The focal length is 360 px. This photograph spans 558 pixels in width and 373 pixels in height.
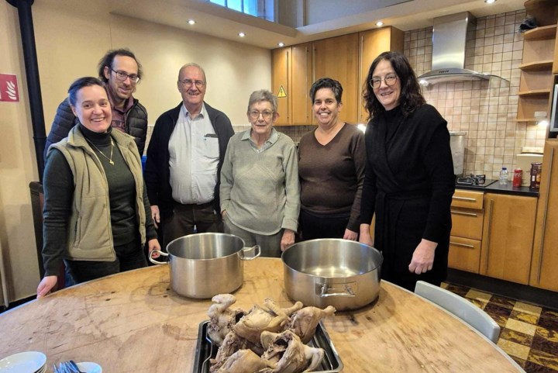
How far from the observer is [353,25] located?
352 centimetres

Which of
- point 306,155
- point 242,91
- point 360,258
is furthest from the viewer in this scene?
point 242,91

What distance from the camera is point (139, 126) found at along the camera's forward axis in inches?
82.6

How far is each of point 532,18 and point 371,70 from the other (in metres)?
2.20

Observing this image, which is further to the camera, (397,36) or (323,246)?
(397,36)

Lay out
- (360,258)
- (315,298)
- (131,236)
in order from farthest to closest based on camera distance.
(131,236), (360,258), (315,298)

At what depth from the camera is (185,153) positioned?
84.0 inches

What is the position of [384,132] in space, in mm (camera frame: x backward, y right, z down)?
(-1537, 453, -234)

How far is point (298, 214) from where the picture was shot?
6.03 ft

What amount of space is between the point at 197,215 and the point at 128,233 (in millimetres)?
708

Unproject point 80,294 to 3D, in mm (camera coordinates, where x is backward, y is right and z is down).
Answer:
(-1188, -662, 359)

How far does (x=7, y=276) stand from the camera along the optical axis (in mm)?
2707

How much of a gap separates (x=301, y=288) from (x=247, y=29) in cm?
324

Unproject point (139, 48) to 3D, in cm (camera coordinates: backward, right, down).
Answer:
(-328, -129, -127)

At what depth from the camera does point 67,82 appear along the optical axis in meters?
2.86

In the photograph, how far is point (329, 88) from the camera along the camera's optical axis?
1.83m

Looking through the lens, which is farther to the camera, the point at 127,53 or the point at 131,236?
the point at 127,53

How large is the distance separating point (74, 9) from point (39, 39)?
0.37 metres

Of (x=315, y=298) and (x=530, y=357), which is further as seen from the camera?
(x=530, y=357)

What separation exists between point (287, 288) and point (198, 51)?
3309 millimetres

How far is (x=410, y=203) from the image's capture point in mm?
1465

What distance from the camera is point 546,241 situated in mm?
2658

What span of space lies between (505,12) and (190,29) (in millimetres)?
2898
